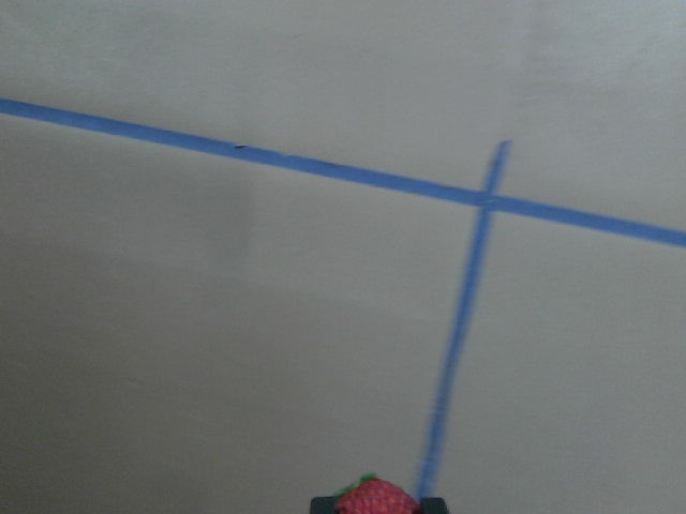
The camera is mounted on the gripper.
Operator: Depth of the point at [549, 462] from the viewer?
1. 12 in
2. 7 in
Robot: 1
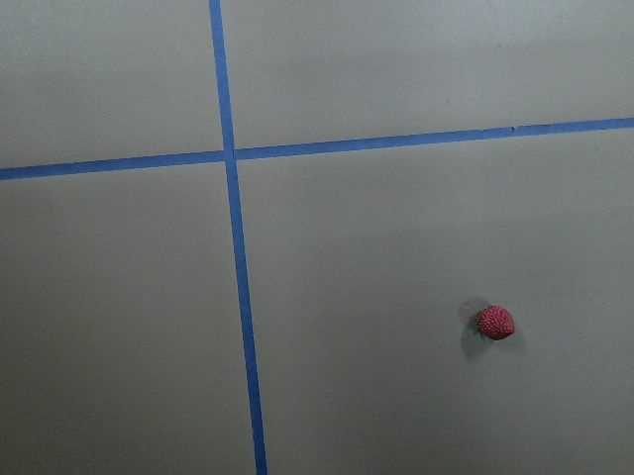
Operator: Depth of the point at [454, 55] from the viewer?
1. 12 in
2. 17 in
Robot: 2
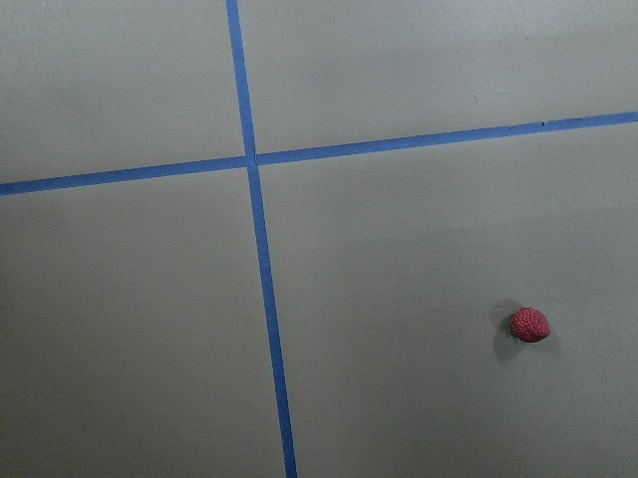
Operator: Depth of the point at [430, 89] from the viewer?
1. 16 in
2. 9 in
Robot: 1
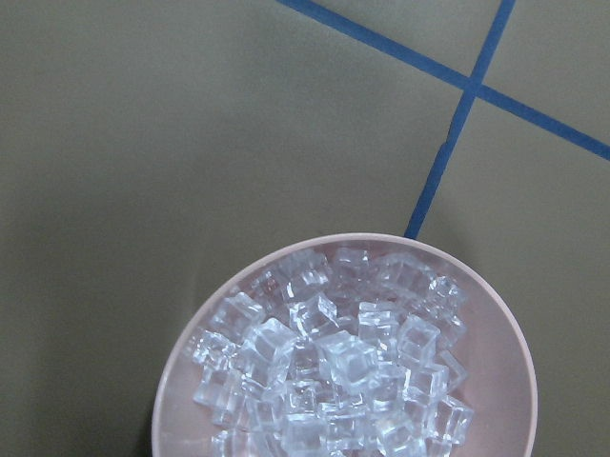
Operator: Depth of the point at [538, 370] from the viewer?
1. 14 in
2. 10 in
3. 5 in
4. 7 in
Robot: 1
